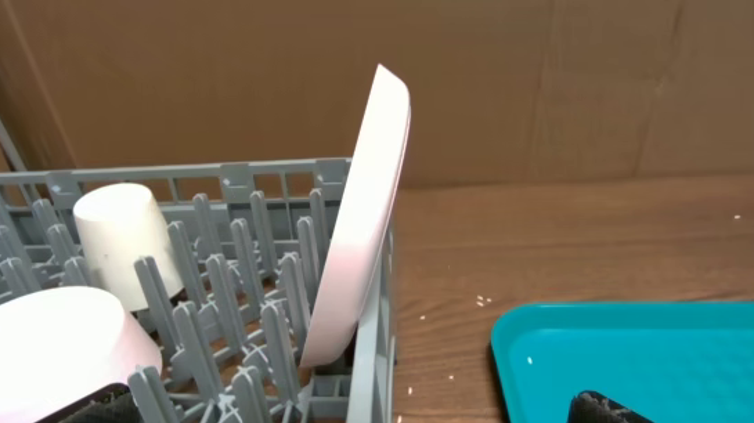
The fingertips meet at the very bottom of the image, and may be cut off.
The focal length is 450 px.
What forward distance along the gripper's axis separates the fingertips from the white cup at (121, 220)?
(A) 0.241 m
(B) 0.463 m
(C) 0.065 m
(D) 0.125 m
A
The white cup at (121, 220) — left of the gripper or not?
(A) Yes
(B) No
A
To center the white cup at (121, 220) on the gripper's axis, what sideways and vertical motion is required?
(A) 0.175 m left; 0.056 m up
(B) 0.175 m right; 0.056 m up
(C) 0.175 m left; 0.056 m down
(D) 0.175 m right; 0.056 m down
C
